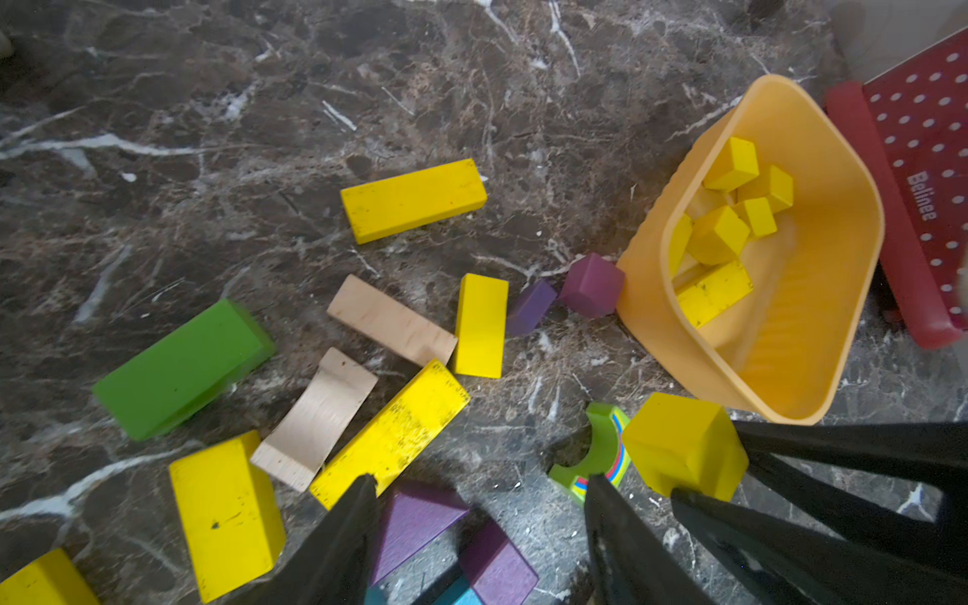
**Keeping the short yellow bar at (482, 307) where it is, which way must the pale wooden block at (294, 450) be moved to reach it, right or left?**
right

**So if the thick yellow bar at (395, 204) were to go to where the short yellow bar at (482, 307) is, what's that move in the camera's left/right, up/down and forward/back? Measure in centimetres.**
right: 5.5 centimeters, then down: 6.0 centimeters, then forward: 0.7 centimeters

